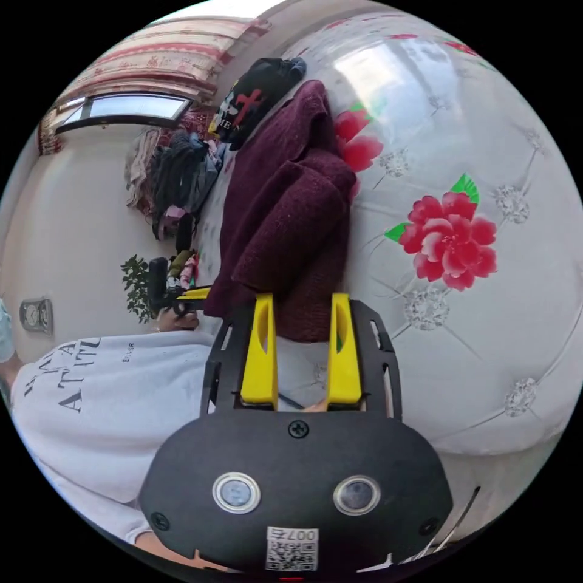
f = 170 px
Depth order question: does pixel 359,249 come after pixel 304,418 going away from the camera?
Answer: Yes
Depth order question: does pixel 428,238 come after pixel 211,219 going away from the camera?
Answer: No
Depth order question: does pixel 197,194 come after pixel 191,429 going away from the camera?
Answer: Yes
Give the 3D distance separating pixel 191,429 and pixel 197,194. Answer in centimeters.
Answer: 99.7 centimeters
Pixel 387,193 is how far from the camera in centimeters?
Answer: 13.3 centimeters
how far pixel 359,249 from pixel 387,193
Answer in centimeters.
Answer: 6.5 centimeters
